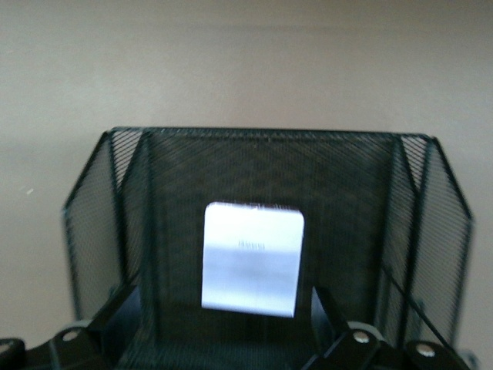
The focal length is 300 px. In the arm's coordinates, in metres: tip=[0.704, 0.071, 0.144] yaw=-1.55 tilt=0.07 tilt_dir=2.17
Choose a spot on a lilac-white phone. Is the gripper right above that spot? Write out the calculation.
Lilac-white phone: pixel (252, 258)
Going straight down, the gripper lands at: (238, 251)
Error right in the image ~ 0.010 m
Error up in the image ~ -0.006 m
Image right, in the arm's axes = (cos(yaw), sin(yaw)) = (cos(-1.55), sin(-1.55)) = (0.021, -1.000)
Image up, in the arm's axes = (-sin(yaw), cos(yaw)) = (1.000, 0.021)
Move = error right * image right + error up * image up = 0.010 * (0.021, -1.000) + (-0.006) * (1.000, 0.021) = (-0.006, -0.010) m
Goal = tip + move = (0.704, 0.071) + (-0.006, -0.010) = (0.698, 0.061) m
Length of the move = sqrt((-0.006)**2 + (-0.010)**2) = 0.012 m
Lined up (within 0.02 m)? 0.012 < 0.02, so yes
